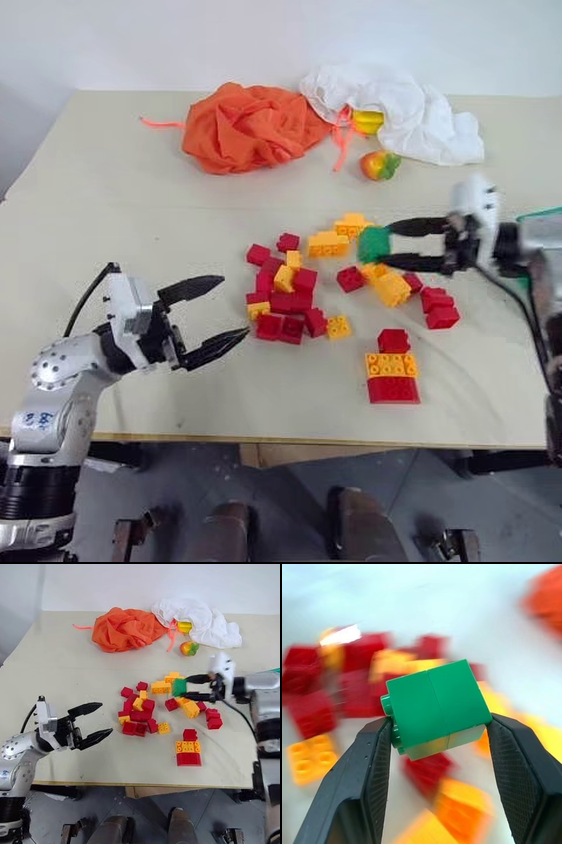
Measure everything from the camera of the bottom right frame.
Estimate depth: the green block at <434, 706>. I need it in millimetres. 96
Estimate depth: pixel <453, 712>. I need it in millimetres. 95
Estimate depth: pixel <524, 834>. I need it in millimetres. 65
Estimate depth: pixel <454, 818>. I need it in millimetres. 147
